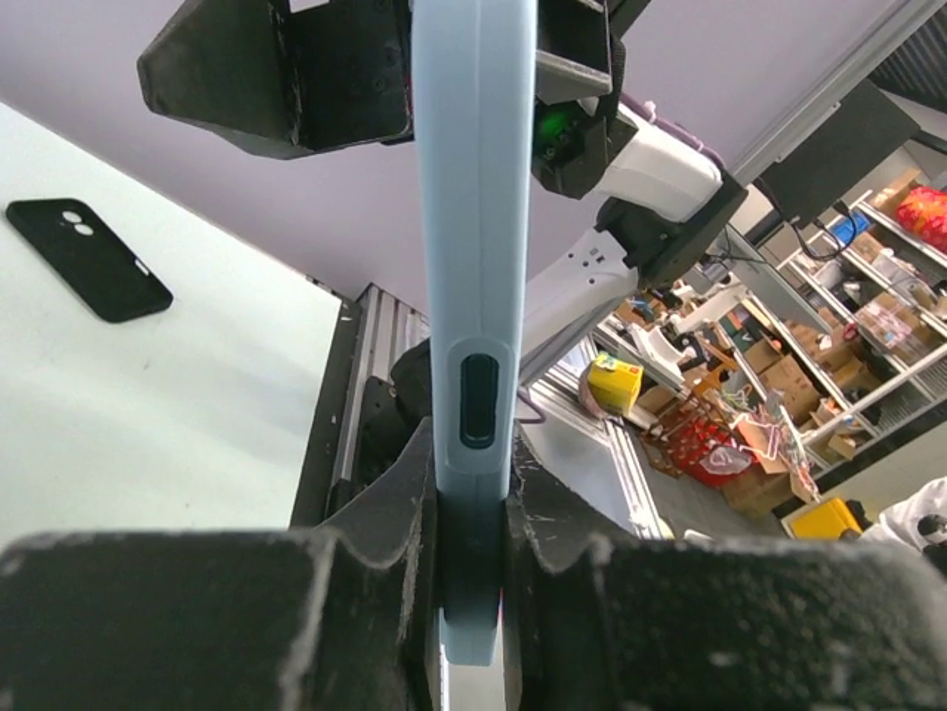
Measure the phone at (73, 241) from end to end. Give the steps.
Real size ≈ 15.6 cm
Edge pixels: (35, 200), (144, 315)
Apparent size = √((144 − 35)² + (315 − 200)²) = 158 px
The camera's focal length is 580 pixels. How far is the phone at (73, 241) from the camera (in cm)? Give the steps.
Depth = focal length × real size / apparent size = 580 × 15.6 / 158 = 57.3 cm
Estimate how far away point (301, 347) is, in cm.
67.3
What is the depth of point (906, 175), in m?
4.08
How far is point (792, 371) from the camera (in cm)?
404.2
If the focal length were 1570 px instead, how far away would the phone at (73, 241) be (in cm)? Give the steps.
Depth = focal length × real size / apparent size = 1570 × 15.6 / 158 = 155.0 cm
